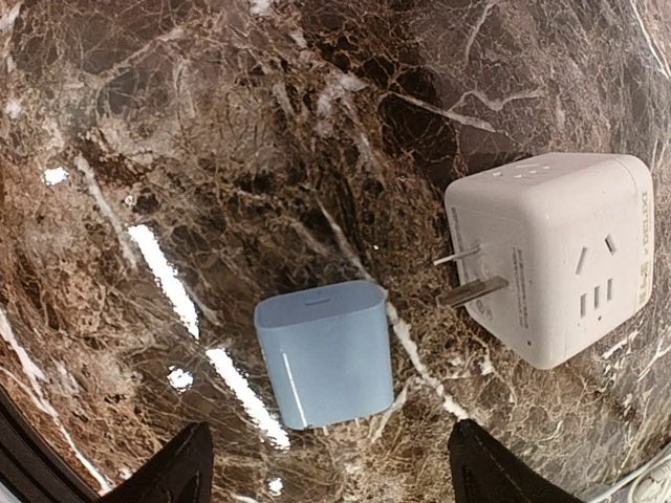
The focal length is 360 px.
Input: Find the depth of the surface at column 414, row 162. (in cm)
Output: Depth: 13 cm.
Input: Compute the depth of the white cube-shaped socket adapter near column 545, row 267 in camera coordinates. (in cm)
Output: Maybe 8 cm.
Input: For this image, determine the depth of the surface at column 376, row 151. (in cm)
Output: It's 12 cm away.
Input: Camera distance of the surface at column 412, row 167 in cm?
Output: Roughly 13 cm.
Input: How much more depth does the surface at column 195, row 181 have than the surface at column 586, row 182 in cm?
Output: Looks like 4 cm.
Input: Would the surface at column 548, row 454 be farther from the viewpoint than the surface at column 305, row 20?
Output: Yes
